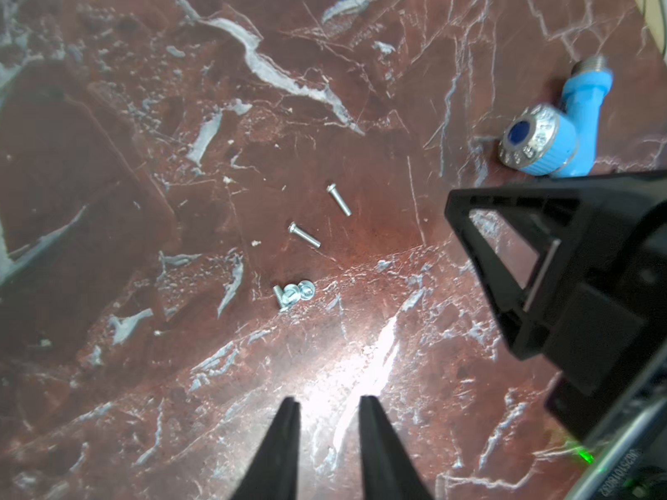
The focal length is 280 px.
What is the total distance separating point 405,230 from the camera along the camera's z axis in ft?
0.652

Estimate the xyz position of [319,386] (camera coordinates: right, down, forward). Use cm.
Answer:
(-0.9, 8.5, 18.5)

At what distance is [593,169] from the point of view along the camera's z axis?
0.774ft

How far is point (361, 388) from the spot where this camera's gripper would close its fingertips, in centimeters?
10.5

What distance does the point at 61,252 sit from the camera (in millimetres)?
153

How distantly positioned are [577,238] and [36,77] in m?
0.261

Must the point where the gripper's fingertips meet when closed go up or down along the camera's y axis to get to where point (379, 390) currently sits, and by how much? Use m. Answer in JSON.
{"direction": "down", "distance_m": 0.040}

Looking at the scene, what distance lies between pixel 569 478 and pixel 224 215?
32.8cm

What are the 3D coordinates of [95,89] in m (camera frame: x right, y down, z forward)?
(-0.136, -0.086, 0.156)

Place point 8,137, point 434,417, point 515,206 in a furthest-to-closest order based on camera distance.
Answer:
point 434,417
point 8,137
point 515,206

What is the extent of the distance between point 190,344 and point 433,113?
21.9cm

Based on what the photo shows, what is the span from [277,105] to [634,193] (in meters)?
0.172

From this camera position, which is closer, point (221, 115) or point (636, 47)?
point (221, 115)

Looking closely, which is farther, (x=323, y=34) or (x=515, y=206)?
(x=323, y=34)

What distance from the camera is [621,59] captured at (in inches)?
9.55

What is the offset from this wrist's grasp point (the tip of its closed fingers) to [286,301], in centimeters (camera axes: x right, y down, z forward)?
(-2.9, -2.0, 8.4)

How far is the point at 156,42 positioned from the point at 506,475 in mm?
369

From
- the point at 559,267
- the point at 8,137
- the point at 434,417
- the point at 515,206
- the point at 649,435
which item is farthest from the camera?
the point at 649,435

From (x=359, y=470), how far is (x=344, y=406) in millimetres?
43

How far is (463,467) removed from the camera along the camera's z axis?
0.683ft

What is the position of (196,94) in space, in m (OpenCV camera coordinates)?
(-0.084, -0.089, 0.168)

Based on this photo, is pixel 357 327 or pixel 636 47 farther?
pixel 636 47

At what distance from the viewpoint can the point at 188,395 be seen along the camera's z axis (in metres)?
0.167

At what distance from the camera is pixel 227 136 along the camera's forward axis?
0.172 m

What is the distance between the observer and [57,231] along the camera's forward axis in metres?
0.152

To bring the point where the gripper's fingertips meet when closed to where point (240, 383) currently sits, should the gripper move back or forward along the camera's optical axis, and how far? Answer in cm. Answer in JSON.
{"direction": "forward", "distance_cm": 7.8}

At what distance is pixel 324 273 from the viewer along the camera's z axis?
186mm
